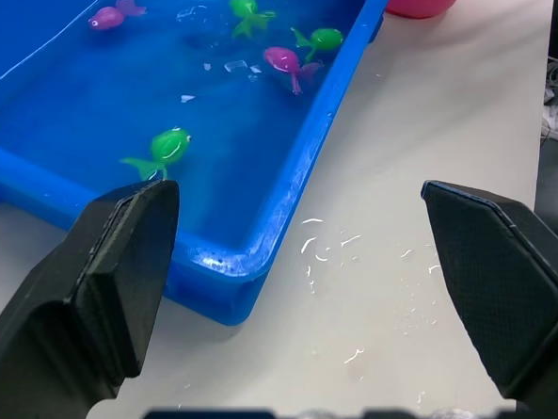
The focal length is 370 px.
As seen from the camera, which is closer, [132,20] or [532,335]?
[532,335]

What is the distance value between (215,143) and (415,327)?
0.15 meters

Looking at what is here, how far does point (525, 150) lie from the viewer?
27.5cm

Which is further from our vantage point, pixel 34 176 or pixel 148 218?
pixel 34 176

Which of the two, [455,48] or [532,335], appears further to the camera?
[455,48]

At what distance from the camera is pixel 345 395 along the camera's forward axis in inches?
6.76

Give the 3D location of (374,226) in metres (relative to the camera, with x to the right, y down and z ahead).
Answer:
(0.058, 0.010, 0.223)

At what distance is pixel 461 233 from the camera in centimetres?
8.2

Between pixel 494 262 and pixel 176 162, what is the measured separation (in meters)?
0.17

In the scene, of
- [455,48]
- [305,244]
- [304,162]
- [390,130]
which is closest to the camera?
[304,162]

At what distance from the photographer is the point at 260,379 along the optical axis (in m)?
0.17

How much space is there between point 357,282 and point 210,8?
8.68 inches

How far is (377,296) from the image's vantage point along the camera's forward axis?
0.20 meters

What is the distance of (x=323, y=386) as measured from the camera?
172mm

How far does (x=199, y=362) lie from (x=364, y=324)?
8.5cm

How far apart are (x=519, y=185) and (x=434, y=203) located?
0.21 meters

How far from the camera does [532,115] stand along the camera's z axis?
29.6 cm

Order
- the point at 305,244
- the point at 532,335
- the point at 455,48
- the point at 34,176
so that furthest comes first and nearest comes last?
the point at 455,48 > the point at 305,244 > the point at 34,176 > the point at 532,335

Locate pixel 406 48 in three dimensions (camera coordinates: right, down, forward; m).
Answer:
(0.110, -0.139, 0.318)

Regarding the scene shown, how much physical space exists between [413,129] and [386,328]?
0.15 meters

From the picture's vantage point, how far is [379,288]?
20.2cm

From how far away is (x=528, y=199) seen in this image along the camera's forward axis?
0.821 ft

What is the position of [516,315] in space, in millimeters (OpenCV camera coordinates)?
(42, 19, 65)
